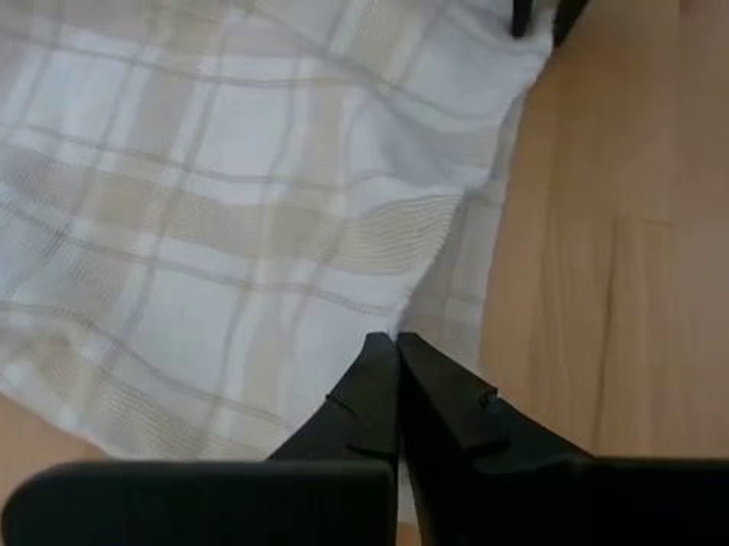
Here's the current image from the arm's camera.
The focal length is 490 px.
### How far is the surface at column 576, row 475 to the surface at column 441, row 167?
About 6.2 inches.

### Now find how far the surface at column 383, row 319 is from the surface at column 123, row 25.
About 6.5 inches.

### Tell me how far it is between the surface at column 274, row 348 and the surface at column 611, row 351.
About 4.5 inches.

